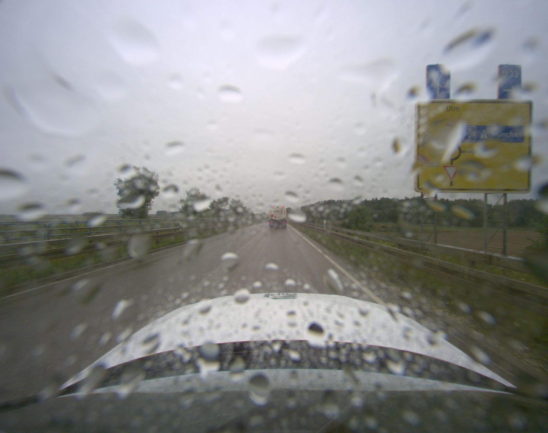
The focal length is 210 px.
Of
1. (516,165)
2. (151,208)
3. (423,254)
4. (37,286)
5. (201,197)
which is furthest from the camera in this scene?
(201,197)

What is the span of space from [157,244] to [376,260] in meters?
10.4

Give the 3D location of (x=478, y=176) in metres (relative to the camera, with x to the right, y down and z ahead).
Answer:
(5.20, -1.01, 5.33)

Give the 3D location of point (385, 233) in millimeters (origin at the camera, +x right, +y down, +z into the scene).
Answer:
(3142, 528, 5971)

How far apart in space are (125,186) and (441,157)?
860 inches

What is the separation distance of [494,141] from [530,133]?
2.86ft

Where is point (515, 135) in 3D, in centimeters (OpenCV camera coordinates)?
(614, -203, 528)

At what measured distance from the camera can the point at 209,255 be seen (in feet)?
26.9

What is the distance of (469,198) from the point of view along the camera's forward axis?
555 centimetres

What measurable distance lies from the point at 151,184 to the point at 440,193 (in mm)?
21738

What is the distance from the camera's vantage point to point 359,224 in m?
20.8

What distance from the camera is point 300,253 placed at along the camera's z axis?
8.38 metres

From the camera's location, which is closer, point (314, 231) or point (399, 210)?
point (399, 210)

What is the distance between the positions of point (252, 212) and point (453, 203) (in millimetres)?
23176

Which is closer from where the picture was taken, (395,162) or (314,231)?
(395,162)

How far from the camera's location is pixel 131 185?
60.0 feet

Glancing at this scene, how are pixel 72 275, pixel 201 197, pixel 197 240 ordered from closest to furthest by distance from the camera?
pixel 72 275 → pixel 197 240 → pixel 201 197

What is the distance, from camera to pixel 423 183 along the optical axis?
5348 millimetres

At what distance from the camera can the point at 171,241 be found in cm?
1145

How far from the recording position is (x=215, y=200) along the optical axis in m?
42.6

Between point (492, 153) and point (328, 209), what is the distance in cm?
835

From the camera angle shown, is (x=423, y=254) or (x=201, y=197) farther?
(x=201, y=197)

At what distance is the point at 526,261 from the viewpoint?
6415mm
